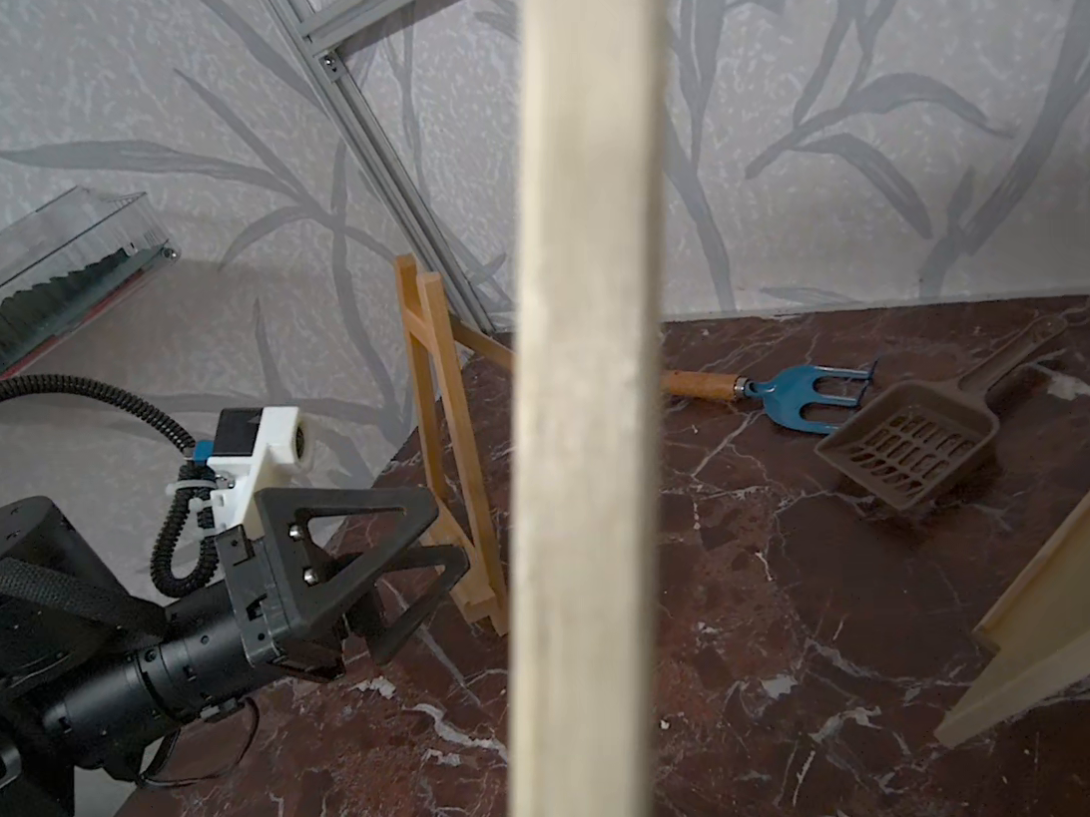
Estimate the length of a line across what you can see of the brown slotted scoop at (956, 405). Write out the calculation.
Real size ~ 19.6 cm
Edges: (860, 483), (1063, 321)
Size in pixels = sqrt((1063 - 860)**2 + (483 - 321)**2) = 260 px
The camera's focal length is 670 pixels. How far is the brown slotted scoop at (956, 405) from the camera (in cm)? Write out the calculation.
Distance from the camera = focal length * real size / size in pixels = 670 * 19.6 / 260 = 50.5 cm
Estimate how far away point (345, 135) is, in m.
0.83
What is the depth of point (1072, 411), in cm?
46.8
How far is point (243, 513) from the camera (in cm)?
34.6
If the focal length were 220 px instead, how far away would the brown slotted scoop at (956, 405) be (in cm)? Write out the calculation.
Distance from the camera = focal length * real size / size in pixels = 220 * 19.6 / 260 = 16.6 cm
